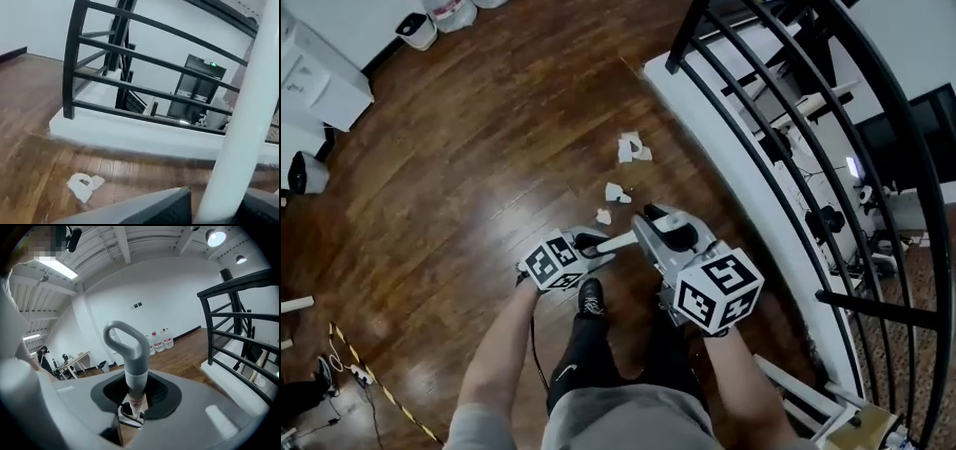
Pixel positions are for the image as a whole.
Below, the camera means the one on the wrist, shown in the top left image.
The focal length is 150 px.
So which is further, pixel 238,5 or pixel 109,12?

pixel 238,5

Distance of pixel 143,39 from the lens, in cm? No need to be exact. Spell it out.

five hundred fifty-one centimetres

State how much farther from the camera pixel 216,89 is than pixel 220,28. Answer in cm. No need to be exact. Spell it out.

one hundred forty-eight centimetres

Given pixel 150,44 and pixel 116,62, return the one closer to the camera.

pixel 116,62

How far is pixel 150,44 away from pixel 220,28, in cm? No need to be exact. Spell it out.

two hundred eighty-nine centimetres

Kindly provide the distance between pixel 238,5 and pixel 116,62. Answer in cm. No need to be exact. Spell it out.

five hundred ninety-six centimetres

